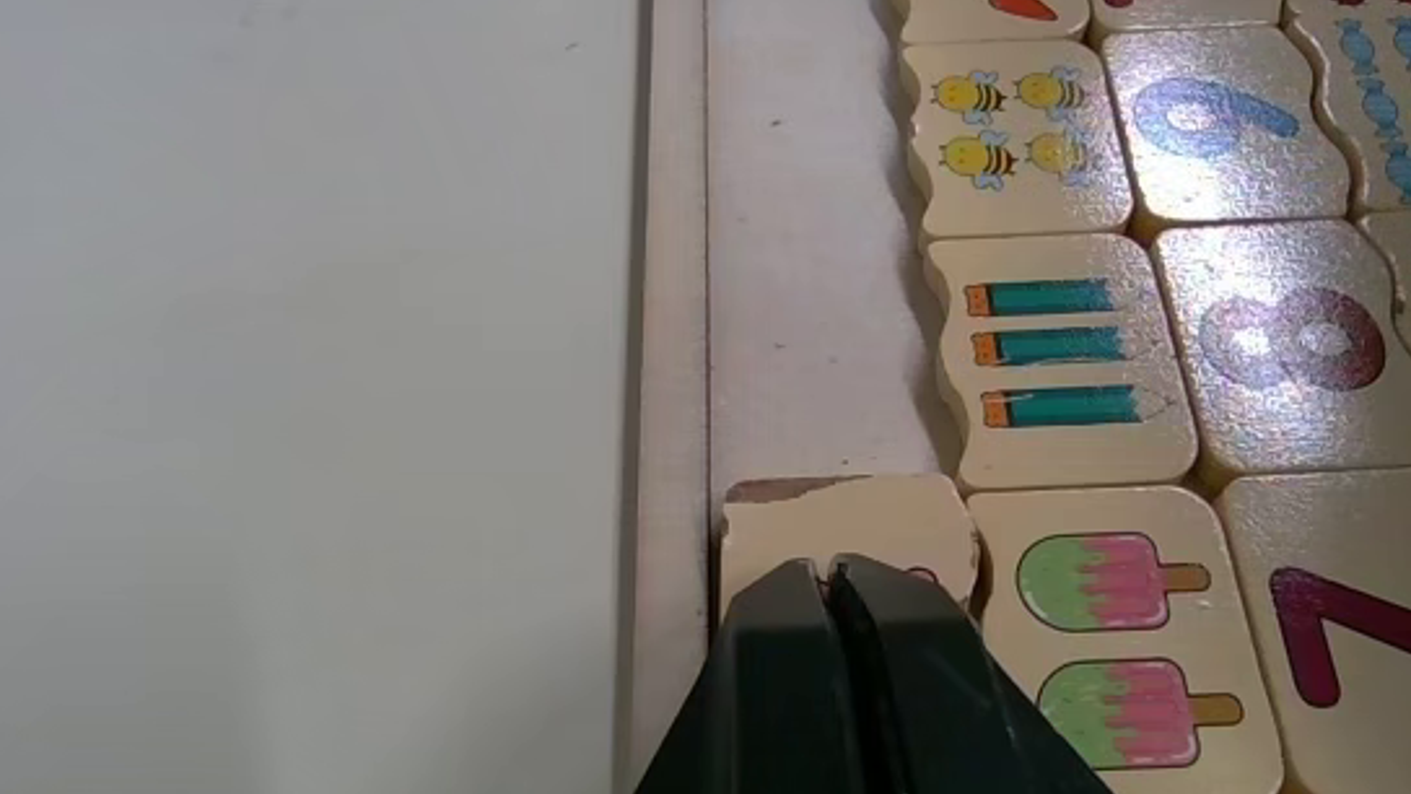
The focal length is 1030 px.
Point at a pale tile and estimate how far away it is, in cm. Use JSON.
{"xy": [849, 522], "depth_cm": 11.3}
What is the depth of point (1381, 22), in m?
0.147
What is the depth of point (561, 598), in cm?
11.6
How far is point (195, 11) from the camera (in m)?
0.167
